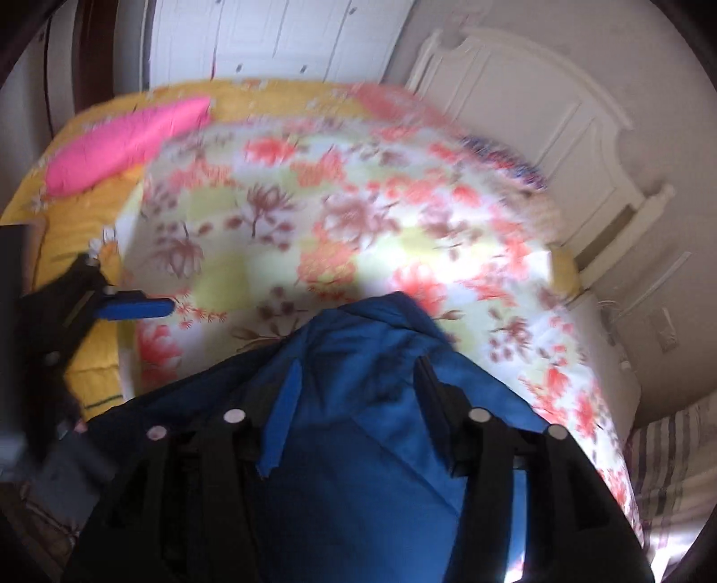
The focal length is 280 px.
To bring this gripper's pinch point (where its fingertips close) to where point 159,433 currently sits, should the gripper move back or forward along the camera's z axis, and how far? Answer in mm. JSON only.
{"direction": "back", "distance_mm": 68}

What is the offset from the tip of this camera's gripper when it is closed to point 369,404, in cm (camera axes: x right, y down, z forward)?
(0.7, 3.4, 4.0)

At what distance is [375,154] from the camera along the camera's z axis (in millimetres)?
392

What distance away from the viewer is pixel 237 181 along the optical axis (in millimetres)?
304

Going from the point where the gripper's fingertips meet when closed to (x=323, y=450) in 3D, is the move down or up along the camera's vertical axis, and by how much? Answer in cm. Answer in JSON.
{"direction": "down", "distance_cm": 5.6}

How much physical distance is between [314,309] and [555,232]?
942 millimetres

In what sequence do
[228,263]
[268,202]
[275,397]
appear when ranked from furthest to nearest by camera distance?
[268,202] > [228,263] > [275,397]

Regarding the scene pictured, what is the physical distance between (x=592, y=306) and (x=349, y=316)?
3.188ft

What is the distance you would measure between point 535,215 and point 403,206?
671 mm

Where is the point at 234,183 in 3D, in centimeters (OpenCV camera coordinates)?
(-15.4, -13.9, 30.2)

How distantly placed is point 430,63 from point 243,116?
115.0 cm

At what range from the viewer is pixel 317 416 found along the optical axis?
0.161 m

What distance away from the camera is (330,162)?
0.353 m

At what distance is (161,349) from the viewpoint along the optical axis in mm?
214

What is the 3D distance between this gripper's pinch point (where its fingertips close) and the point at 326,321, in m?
0.085

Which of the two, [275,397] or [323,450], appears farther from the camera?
[323,450]

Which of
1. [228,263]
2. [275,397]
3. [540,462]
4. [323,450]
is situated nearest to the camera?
[540,462]

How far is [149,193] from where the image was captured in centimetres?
28.9

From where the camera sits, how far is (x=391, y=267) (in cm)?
31.2

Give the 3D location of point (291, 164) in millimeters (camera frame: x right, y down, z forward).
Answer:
(-88, -175, 335)

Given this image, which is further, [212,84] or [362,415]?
[212,84]

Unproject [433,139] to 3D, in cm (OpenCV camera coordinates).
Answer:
(15.2, -31.3, 48.3)

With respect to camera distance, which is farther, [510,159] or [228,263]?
[510,159]

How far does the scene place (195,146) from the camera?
13.52 inches

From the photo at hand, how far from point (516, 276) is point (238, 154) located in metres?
0.467

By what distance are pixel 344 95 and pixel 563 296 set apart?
135.1 centimetres

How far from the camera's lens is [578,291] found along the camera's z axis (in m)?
0.757
